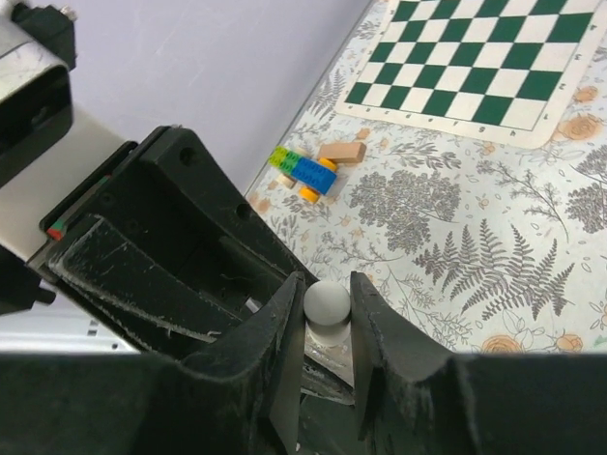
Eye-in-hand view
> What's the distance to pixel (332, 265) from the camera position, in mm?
532
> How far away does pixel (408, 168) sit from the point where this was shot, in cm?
51.4
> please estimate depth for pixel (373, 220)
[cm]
51.8
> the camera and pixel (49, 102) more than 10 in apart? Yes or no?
no
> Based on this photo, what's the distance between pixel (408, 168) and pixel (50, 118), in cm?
43.3
